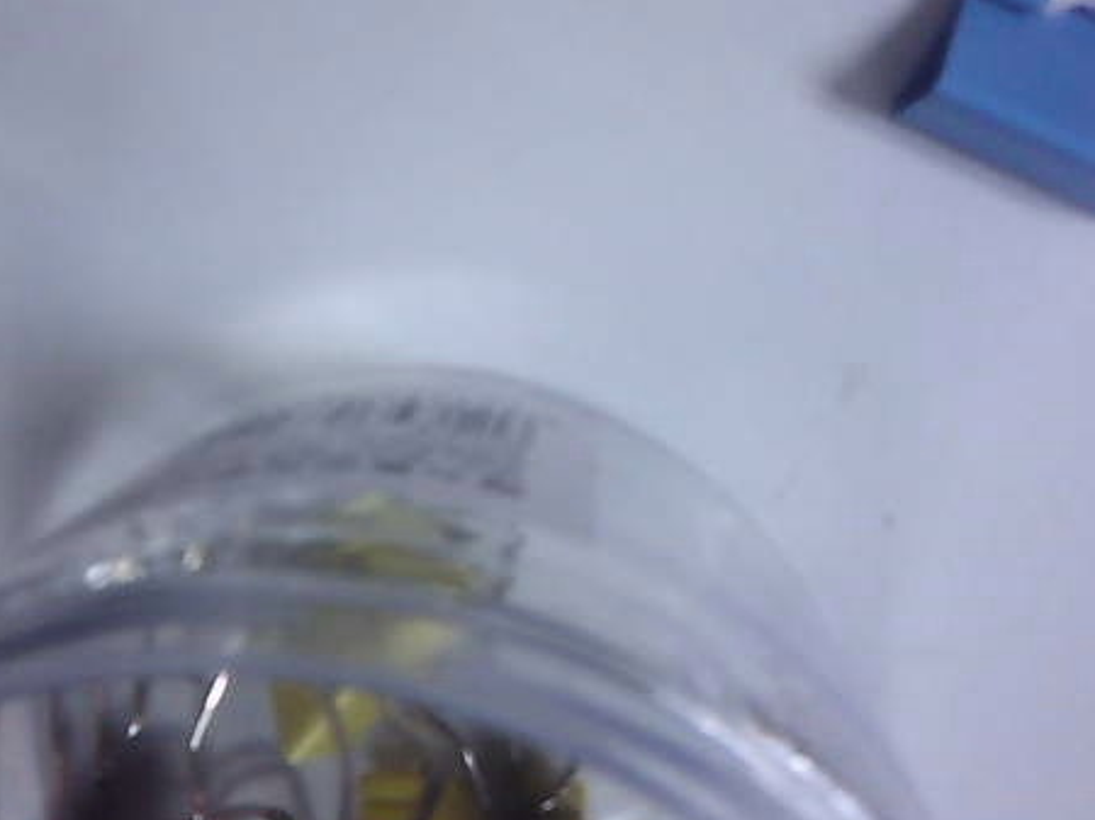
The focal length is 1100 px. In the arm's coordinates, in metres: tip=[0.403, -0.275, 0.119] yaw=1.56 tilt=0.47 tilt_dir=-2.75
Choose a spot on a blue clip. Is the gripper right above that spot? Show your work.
Blue clip: pixel (1042, 91)
Spot straight below the gripper: (411, 614)
Gap right in the image ≈ 0.060 m
Gap up in the image ≈ 0.059 m
Image right, in the arm's axes = (cos(yaw), sin(yaw)) = (cos(1.56), sin(1.56)) = (0.011, 1.000)
Image up, in the arm's axes = (-sin(yaw), cos(yaw)) = (-1.000, 0.011)
Move = gap right × image right + gap up × image up = 0.060 × (0.011, 1.000) + 0.059 × (-1.000, 0.011) = (-0.058, 0.061) m
Goal = tip + move = (0.403, -0.275) + (-0.058, 0.061) = (0.345, -0.214) m
Length of the move = √((-0.058)² + 0.061²) = 0.084 m
Lined up (within 0.02 m)? 0.084 ≥ 0.02, so no
